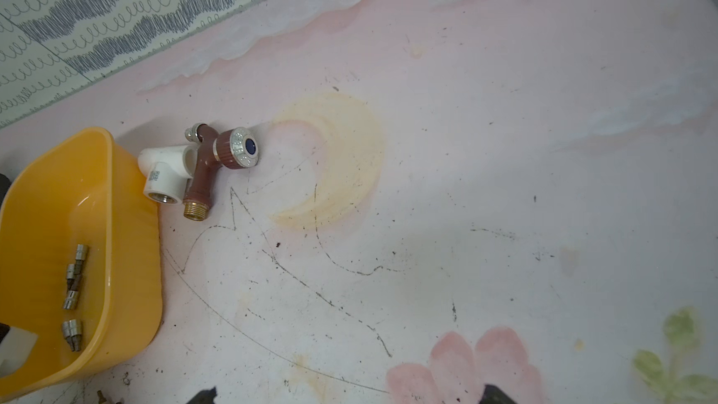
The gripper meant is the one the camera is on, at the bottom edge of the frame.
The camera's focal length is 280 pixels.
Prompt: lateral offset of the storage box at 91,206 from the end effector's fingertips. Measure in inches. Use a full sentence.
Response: The lateral offset of the storage box at 91,206 from the gripper fingertips is 13.3 in to the left.

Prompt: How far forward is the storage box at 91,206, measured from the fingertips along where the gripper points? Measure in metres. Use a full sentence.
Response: Looking down the gripper's axis, the fingertips are behind the storage box at 91,206 by 0.285 m.

